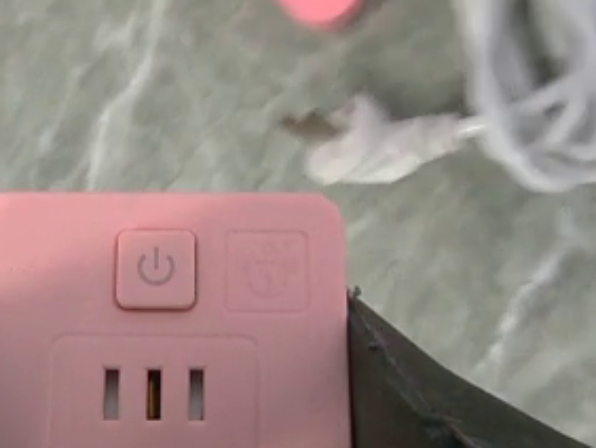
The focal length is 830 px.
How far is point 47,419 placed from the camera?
11.9cm

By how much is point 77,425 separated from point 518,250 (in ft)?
0.75

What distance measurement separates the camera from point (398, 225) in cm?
32.7

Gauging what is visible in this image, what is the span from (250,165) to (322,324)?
217mm

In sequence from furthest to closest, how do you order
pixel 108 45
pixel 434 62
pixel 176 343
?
pixel 108 45, pixel 434 62, pixel 176 343

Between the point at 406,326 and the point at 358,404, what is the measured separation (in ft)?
0.68

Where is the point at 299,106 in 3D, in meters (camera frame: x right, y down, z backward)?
(0.000, -0.047, -0.333)

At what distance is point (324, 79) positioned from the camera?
12.95 inches

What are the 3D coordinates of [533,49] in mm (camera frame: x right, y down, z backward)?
(78, -59, -291)

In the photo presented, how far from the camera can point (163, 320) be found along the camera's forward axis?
12.4cm

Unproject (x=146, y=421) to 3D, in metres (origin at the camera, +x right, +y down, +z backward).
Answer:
(-0.022, 0.029, -0.121)

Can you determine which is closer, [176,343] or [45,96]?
[176,343]

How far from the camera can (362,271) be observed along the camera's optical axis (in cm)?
33.2

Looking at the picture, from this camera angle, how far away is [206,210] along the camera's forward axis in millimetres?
129

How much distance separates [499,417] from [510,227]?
229mm

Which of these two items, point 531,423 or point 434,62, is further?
point 434,62

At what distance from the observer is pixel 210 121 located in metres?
0.34

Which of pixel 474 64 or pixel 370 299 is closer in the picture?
pixel 474 64

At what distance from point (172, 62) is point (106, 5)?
0.04 meters

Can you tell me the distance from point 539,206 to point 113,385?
22.5 centimetres

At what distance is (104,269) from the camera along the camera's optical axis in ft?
0.41

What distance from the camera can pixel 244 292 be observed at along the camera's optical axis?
127 millimetres

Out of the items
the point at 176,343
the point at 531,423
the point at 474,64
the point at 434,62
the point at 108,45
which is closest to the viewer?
the point at 531,423
